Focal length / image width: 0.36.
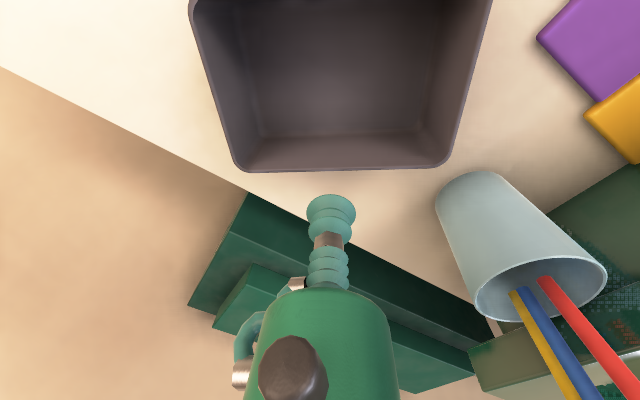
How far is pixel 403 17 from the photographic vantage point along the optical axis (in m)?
0.15

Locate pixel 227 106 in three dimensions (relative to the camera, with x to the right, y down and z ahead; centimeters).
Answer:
(-5.3, -5.3, 14.2)

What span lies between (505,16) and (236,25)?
0.16 metres

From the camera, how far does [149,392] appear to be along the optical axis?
11.39 inches

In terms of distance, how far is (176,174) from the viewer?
1.725 feet

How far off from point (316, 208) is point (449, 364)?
0.36 m

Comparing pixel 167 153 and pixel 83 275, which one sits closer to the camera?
pixel 83 275

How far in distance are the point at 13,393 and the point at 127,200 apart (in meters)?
0.27

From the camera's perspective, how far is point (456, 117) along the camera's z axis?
0.424 feet

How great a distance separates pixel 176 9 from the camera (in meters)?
0.15

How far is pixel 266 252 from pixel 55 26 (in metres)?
0.23

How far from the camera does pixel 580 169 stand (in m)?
0.20

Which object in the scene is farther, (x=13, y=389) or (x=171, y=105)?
(x=13, y=389)

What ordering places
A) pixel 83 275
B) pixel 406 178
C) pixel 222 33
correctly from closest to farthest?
pixel 222 33 < pixel 406 178 < pixel 83 275

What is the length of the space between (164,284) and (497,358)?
1.351 ft

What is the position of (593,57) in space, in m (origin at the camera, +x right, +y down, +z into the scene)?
(0.165, -0.086, 0.150)

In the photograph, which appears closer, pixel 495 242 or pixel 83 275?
pixel 495 242

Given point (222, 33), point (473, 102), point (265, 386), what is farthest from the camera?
point (473, 102)

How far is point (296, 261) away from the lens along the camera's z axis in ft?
0.91

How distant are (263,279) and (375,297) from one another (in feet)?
0.46

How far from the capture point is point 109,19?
0.16 meters

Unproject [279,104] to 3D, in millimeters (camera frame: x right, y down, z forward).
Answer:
(-30, -70, 182)

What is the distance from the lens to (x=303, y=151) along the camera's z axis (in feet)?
0.56
